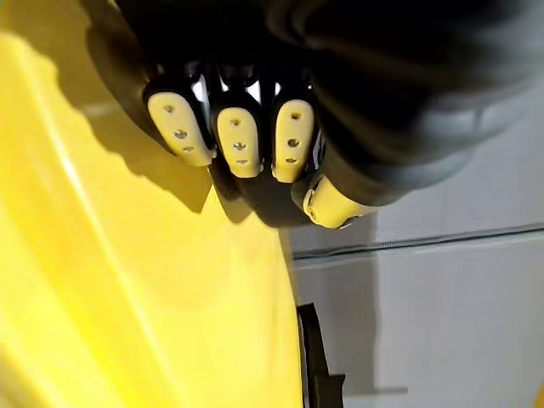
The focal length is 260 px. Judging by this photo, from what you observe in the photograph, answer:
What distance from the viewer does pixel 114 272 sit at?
6.9 centimetres

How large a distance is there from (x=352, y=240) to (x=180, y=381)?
793 millimetres

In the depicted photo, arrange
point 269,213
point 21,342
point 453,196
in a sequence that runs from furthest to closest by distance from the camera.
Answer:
1. point 453,196
2. point 269,213
3. point 21,342

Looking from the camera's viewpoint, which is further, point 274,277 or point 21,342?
point 274,277

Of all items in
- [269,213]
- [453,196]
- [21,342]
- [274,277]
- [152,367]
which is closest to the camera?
[21,342]

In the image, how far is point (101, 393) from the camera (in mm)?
67

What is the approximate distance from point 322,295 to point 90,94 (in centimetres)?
92.3

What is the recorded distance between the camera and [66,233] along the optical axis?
0.207 feet

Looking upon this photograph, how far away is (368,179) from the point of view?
2.60 inches

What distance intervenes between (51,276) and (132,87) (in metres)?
0.061

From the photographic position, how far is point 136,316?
0.239 ft

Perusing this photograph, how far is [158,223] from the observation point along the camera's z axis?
8.8 cm

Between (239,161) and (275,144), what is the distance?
18 millimetres

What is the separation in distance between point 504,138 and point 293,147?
2.905ft

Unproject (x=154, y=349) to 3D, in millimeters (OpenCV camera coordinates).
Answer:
(-38, 42, 77)

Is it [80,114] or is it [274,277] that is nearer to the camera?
[80,114]

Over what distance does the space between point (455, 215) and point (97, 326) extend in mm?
951

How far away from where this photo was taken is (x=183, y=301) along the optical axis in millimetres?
96

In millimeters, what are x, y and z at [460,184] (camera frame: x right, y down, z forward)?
(537, -79, 763)

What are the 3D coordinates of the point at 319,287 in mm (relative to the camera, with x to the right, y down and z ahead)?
(137, 270, 895)

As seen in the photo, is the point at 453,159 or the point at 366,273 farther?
the point at 366,273

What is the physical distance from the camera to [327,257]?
849 mm

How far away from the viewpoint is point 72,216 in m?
0.064
